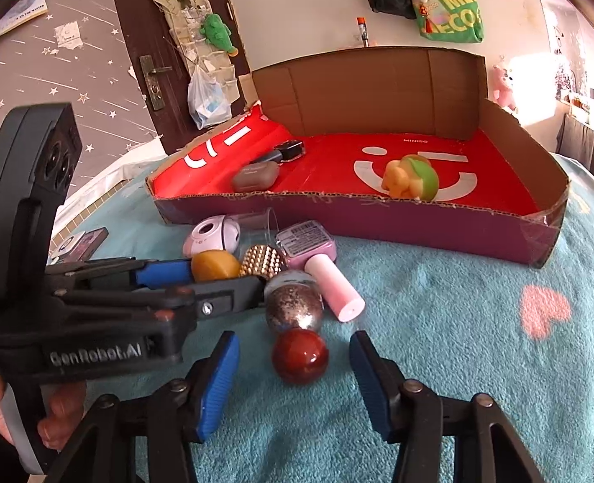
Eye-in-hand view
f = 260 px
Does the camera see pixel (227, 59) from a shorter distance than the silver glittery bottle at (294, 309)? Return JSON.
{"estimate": false}
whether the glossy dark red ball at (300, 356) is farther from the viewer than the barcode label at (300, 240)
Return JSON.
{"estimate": false}
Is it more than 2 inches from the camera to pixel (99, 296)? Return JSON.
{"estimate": true}
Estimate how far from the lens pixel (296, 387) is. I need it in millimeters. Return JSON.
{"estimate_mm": 108}
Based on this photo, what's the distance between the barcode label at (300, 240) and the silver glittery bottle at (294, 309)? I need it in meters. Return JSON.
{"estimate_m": 0.064}
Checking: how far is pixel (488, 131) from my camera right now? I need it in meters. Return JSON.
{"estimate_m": 0.236}
